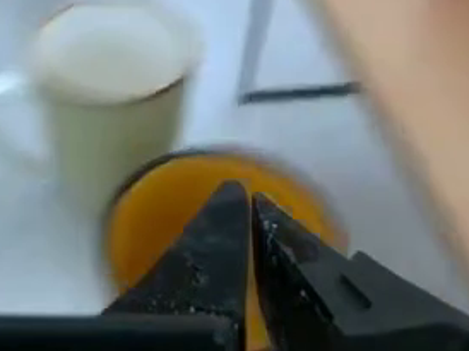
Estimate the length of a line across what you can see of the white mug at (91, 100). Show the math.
Actual span ≈ 13.5 cm
Opposite edges: (26, 166), (176, 16)
Span in pixels = √((176 - 26)² + (166 - 16)²) = 212 px
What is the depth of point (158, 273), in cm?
6.9
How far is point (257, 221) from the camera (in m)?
0.09
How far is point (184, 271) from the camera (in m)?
0.07
